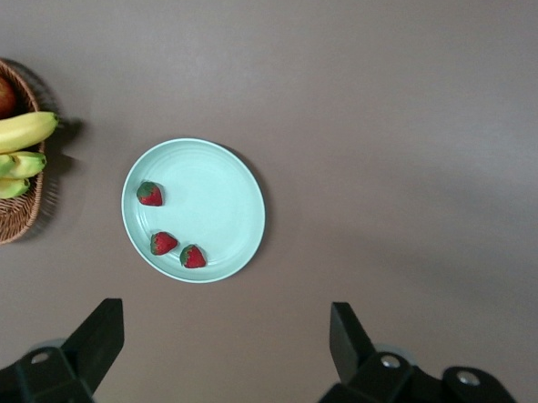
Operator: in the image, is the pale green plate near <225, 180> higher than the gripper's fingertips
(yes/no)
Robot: Yes.
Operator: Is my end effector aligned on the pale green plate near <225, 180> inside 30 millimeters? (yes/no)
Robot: No.
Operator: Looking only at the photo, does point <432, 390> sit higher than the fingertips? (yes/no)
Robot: No.
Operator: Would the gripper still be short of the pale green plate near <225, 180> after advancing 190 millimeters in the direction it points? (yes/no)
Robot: Yes.
